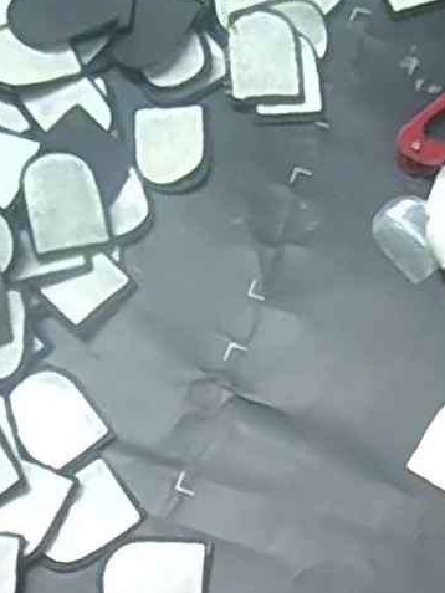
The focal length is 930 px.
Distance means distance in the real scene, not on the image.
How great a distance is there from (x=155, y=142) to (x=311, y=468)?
12.8cm

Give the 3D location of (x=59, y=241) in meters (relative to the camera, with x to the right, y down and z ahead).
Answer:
(-0.053, -0.017, 0.315)

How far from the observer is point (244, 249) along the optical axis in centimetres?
32.4

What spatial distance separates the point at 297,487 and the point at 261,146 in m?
0.124

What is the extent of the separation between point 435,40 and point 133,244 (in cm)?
13.9

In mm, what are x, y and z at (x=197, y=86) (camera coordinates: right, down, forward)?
(-9, -75, 345)

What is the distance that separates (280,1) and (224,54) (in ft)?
0.093

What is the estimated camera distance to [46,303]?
0.314 m

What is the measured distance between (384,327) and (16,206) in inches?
5.00

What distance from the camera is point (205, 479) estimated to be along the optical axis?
297mm

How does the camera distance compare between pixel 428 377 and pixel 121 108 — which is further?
pixel 121 108

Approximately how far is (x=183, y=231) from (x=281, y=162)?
44mm

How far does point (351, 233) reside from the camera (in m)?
0.325

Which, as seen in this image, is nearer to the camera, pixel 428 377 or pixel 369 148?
pixel 428 377

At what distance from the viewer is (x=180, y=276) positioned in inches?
12.62

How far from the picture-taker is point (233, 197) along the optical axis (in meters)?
0.331

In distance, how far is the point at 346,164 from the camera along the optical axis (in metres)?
0.337

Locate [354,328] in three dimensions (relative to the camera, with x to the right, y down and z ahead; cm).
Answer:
(4.5, 1.1, 31.1)

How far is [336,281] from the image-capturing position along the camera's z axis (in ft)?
1.046

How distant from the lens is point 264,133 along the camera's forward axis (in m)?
0.341
